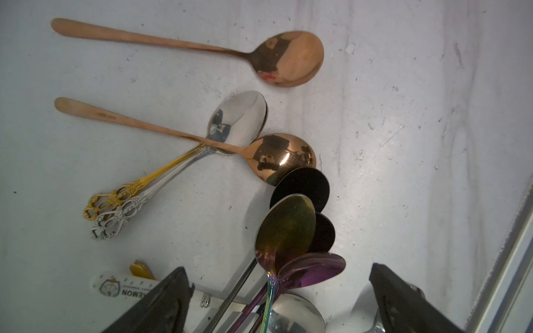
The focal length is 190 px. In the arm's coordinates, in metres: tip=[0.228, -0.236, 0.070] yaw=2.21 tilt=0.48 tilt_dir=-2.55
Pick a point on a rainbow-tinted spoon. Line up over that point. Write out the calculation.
Rainbow-tinted spoon: pixel (285, 228)
Spot straight below the gripper: (274, 247)
Error right in the image ≈ 0.008 m
Error up in the image ≈ 0.013 m
Image right, in the arm's axes = (cos(yaw), sin(yaw)) = (cos(2.21), sin(2.21)) = (-0.597, 0.803)
Image up, in the arm's axes = (-sin(yaw), cos(yaw)) = (-0.803, -0.597)
Move = error right · image right + error up · image up = 0.008 · (-0.597, 0.803) + 0.013 · (-0.803, -0.597) = (-0.015, -0.001) m
Goal = tip + move = (0.228, -0.236) + (-0.015, -0.001) = (0.213, -0.237) m
Distance to move = √((-0.015)² + (-0.001)²) = 0.015 m
Lined up to begin with (within 0.02 m)? 0.015 < 0.02, so yes
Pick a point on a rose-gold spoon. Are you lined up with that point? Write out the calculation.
Rose-gold spoon: pixel (187, 44)
Spot straight below the gripper: (274, 247)
Error right in the image ≈ -0.066 m
Error up in the image ≈ 0.139 m
Image right, in the arm's axes = (cos(yaw), sin(yaw)) = (cos(2.21), sin(2.21)) = (-0.597, 0.803)
Image up, in the arm's axes = (-sin(yaw), cos(yaw)) = (-0.803, -0.597)
Move = error right · image right + error up · image up = -0.066 · (-0.597, 0.803) + 0.139 · (-0.803, -0.597) = (-0.072, -0.136) m
Goal = tip + move = (0.228, -0.236) + (-0.072, -0.136) = (0.156, -0.372) m
Distance to move = √((-0.072)² + (-0.136)²) = 0.154 m
Lined up (within 0.02 m)? 0.154 ≥ 0.02, so no
